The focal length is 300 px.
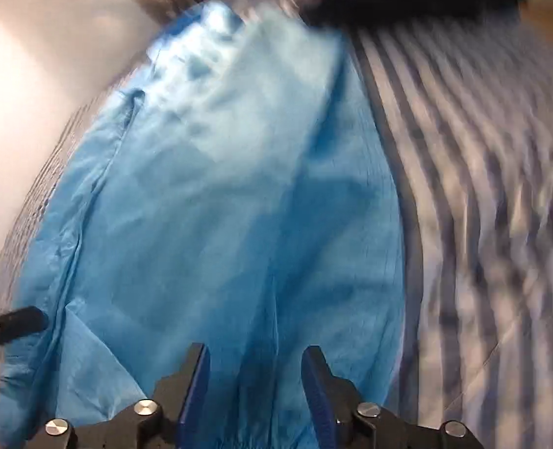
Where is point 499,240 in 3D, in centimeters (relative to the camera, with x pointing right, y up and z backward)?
(13.9, -0.4, -15.1)

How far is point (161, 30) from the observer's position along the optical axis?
1003 millimetres

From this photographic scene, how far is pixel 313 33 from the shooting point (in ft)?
1.04

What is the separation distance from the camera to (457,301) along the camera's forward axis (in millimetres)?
144

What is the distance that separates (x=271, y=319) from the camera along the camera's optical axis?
0.519 feet

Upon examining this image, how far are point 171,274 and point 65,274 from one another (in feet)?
0.56

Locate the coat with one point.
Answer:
(223,178)

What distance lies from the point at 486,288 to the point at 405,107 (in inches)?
6.63

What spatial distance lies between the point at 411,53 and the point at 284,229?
0.27 meters

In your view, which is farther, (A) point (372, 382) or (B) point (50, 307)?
(B) point (50, 307)

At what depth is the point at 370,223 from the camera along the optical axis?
17.7 centimetres

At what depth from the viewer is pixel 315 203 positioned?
0.643 ft

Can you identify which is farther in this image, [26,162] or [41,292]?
[26,162]

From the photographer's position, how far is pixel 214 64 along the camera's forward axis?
383 mm

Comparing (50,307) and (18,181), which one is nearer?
(50,307)

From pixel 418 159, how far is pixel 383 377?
152 mm

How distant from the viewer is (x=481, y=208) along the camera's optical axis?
16.5 centimetres

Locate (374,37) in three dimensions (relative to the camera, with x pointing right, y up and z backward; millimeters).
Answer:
(126, 240, -316)
